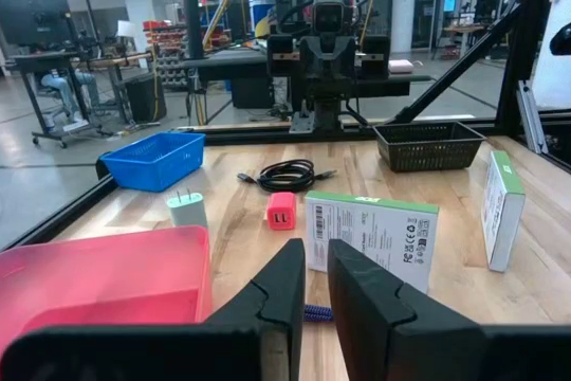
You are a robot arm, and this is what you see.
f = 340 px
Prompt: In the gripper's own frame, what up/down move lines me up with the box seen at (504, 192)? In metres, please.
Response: Down: 0.048 meters.

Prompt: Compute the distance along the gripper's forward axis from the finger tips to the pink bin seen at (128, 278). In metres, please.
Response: 0.217 meters.

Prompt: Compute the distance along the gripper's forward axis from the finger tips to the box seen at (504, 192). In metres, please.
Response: 0.192 meters.

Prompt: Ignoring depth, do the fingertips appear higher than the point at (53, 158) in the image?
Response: No.

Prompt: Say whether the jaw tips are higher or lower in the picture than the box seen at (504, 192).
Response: Lower.

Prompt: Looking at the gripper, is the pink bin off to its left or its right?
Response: Left.

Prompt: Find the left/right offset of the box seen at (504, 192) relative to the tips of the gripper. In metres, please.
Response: Right: 0.187 meters.

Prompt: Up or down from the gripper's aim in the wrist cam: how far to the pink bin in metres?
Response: Down: 0.156 meters.

